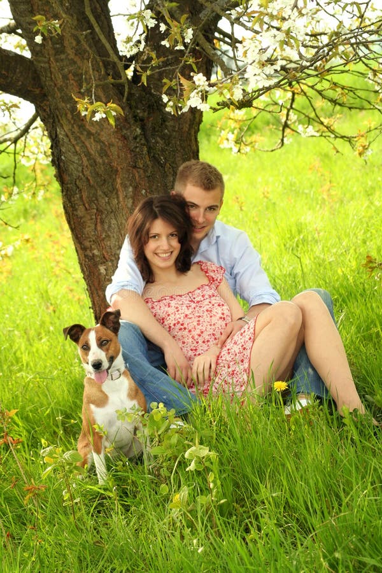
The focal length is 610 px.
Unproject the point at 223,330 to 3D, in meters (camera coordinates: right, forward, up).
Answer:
(0.18, 3.48, -0.25)

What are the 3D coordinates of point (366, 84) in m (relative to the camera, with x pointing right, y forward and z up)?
(4.12, 14.25, 4.74)

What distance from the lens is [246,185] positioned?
9.48 metres

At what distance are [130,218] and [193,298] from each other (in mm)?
597

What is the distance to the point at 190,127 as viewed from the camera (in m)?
4.12

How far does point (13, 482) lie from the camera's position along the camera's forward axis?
2.56m

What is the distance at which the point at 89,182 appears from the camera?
393 centimetres

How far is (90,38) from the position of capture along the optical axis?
3.75 meters

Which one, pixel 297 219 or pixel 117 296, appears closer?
pixel 117 296

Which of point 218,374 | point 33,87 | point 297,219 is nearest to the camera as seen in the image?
point 218,374

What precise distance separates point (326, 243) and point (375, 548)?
421 cm

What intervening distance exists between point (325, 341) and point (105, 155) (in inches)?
73.4

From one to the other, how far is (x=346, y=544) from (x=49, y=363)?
3.21m

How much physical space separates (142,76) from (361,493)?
2031 millimetres

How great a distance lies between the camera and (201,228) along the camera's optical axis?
365 centimetres

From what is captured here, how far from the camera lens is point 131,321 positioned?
336 centimetres

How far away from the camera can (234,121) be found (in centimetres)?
476

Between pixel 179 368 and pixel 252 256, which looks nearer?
pixel 179 368

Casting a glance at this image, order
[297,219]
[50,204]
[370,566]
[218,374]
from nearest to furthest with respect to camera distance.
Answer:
[370,566] < [218,374] < [297,219] < [50,204]

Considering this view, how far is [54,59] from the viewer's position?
12.1ft

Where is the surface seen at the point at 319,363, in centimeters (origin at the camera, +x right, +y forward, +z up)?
(63, 298, -38)

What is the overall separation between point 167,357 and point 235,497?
1010mm

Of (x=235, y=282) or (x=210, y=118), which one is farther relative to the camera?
(x=210, y=118)
